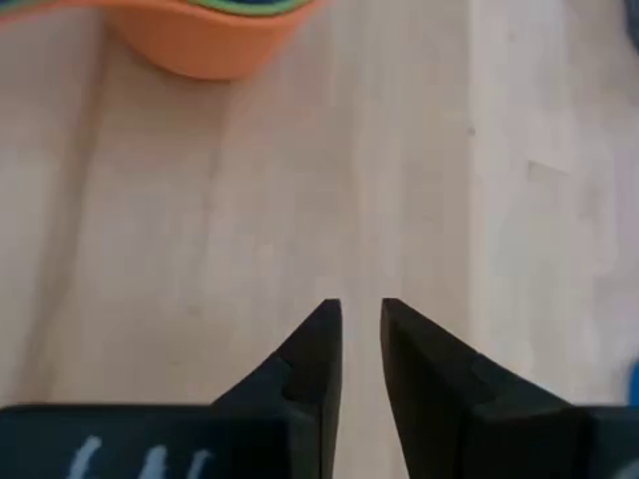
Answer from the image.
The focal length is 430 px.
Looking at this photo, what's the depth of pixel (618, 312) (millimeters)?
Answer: 284
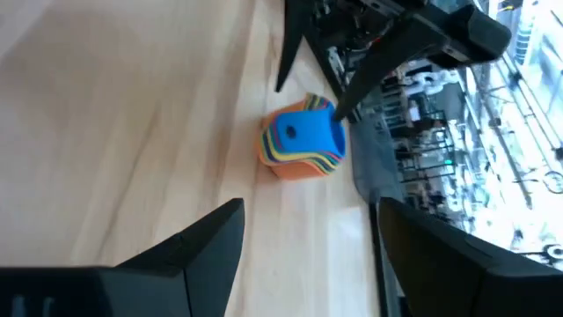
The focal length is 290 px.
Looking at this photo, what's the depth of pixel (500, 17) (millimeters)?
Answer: 3799
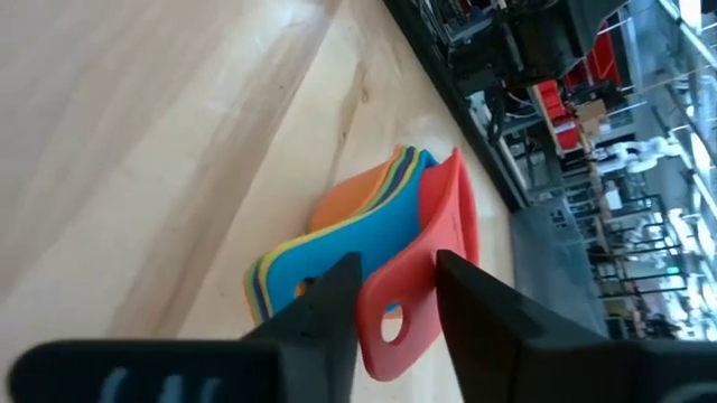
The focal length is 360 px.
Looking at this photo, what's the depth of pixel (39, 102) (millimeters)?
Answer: 110
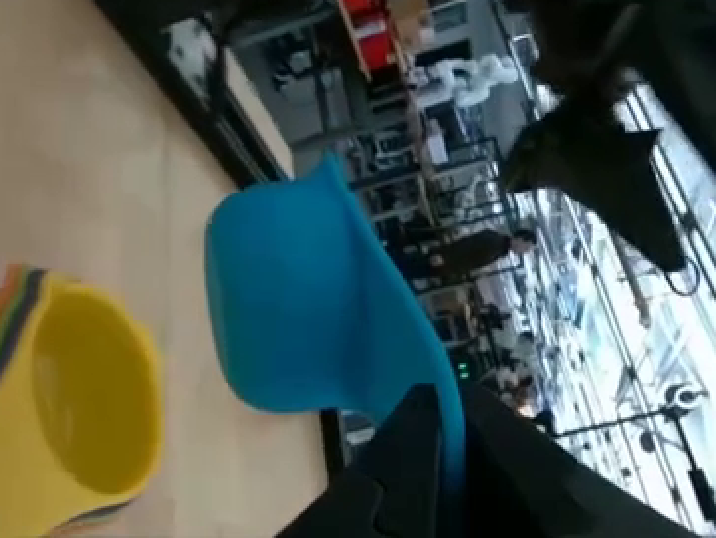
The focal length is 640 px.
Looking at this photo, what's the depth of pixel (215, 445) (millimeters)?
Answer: 410
